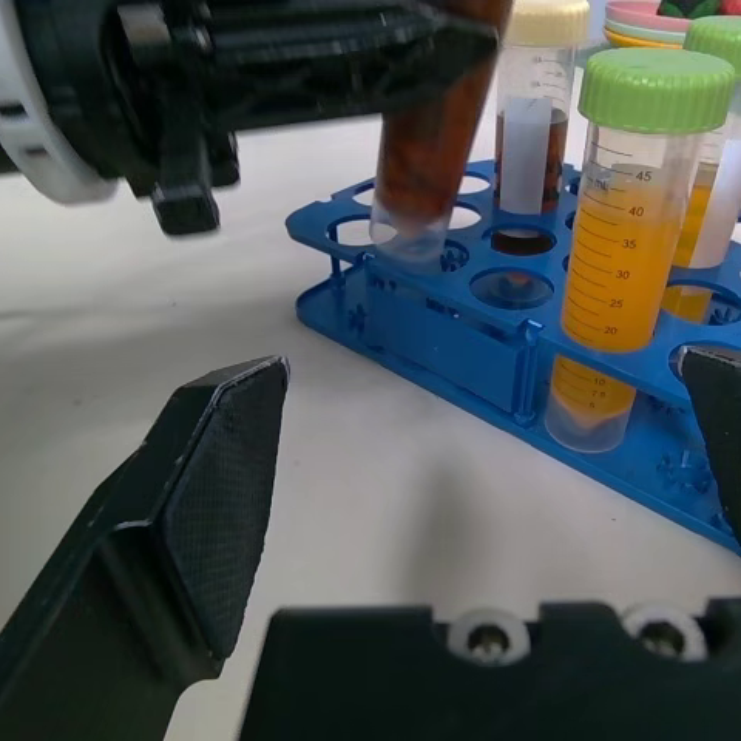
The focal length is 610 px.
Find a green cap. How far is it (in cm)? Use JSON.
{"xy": [642, 91], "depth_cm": 13.1}
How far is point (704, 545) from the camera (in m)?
0.175
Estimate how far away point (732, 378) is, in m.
0.087
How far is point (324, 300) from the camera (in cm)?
26.6
